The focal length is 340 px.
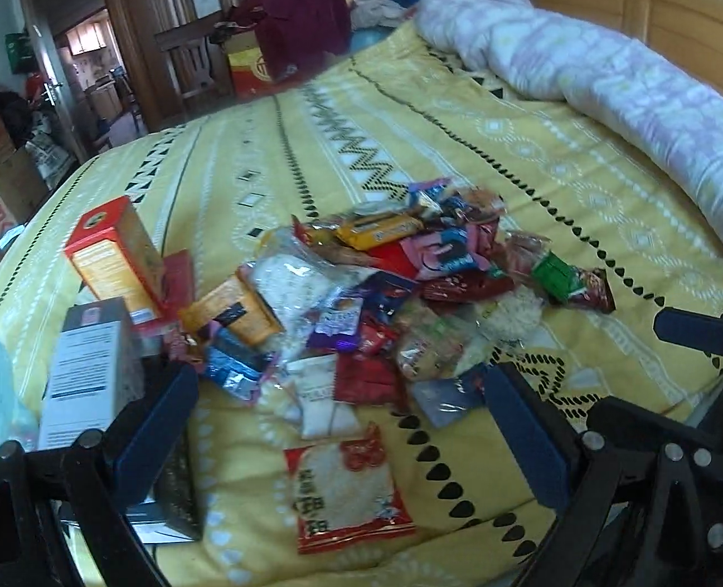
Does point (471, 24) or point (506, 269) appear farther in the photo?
point (471, 24)

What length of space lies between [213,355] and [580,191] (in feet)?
1.842

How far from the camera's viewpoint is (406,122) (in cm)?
70.6

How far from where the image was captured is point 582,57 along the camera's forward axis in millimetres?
515

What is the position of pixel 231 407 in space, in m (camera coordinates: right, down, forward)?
(-0.123, 0.111, 0.299)

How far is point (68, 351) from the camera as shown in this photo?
0.599ft

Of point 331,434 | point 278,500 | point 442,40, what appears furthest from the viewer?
point 442,40

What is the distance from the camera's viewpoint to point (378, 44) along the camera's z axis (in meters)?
1.080

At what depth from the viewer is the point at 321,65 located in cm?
132.2

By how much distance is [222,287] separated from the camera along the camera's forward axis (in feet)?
1.000

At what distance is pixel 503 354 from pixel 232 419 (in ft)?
0.864

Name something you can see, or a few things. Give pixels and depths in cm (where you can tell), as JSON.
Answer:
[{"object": "yellow patterned bedspread", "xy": [537, 153], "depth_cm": 54.0}, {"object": "upright orange box", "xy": [113, 259], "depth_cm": 28.7}, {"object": "grey box", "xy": [86, 370], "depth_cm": 17.4}, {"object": "rolled pink quilt", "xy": [621, 69]}, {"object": "red-and-white packet", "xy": [348, 487], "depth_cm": 22.1}, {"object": "chair", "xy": [192, 64], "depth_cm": 141.9}]

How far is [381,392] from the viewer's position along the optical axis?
282mm

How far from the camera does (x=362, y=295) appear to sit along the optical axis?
330mm

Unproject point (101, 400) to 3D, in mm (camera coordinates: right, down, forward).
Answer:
(-158, 70, 159)

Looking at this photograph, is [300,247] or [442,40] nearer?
[300,247]

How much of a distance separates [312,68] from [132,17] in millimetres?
1193

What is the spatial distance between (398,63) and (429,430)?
4.043ft
